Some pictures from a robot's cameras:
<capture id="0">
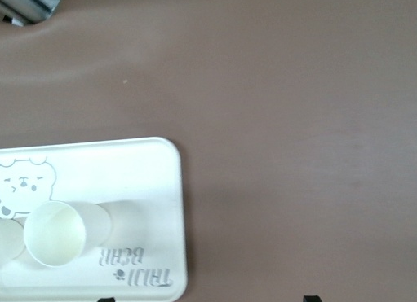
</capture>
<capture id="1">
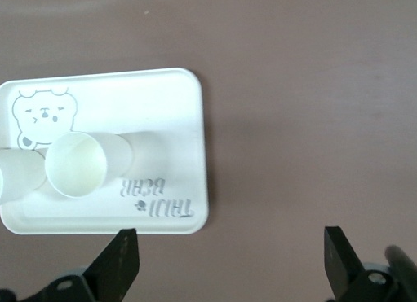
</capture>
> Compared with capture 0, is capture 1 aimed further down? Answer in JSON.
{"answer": "yes"}
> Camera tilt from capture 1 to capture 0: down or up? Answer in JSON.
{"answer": "up"}
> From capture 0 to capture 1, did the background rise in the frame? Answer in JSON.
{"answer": "yes"}
